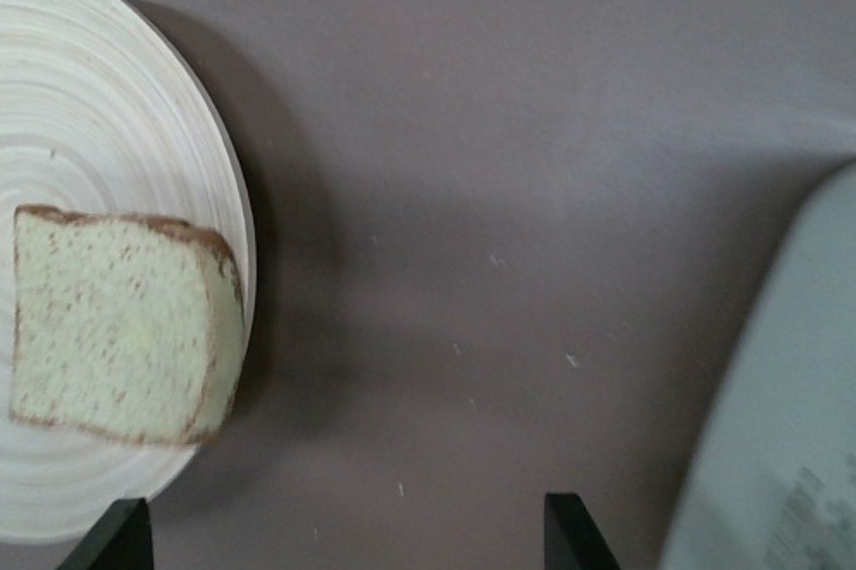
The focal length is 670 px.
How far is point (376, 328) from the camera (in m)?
0.339
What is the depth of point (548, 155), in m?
0.310
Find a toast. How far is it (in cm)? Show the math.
Location: (119, 322)
Endpoints: (117, 441), (136, 213)
Apparent size = sqrt((136 - 117)**2 + (441 - 213)**2) = 229 px
Real size ~ 11.2 cm
Depth = focal length * real size / apparent size = 670 * 11.2 / 229 = 32.8 cm
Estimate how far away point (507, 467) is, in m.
0.329
